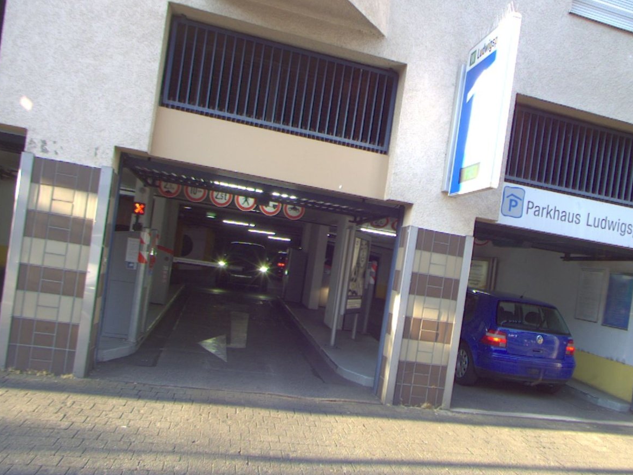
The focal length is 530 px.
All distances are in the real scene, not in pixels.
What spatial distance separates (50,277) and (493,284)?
9.48m

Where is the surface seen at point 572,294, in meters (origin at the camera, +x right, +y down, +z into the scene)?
(4.73, 1.00, 9.47)

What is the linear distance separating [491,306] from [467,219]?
2.04 meters

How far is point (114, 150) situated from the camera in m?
5.58

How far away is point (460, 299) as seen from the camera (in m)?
6.15

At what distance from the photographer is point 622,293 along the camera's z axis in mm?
8206

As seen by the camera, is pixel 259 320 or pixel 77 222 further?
pixel 259 320

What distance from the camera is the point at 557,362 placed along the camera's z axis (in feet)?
23.9

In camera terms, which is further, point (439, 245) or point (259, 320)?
point (259, 320)

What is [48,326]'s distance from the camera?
5411 millimetres

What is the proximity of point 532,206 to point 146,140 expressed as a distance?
453cm

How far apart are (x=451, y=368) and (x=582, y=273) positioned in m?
4.54

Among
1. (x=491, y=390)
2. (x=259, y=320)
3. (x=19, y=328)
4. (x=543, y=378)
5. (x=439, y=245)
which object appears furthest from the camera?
(x=259, y=320)

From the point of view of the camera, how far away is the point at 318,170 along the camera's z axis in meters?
6.11

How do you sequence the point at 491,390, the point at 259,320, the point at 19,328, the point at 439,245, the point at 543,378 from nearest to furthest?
the point at 19,328
the point at 439,245
the point at 543,378
the point at 491,390
the point at 259,320

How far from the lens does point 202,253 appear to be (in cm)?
3312

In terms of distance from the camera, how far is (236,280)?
18996 mm

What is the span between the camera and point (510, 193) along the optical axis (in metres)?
6.52

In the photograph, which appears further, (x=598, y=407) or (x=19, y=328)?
(x=598, y=407)

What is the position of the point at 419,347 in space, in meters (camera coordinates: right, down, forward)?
(1.21, 1.24, 6.09)

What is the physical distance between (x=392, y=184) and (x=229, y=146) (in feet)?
6.01

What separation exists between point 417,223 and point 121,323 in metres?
4.04

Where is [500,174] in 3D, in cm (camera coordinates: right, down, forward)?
(177, -58, 505)
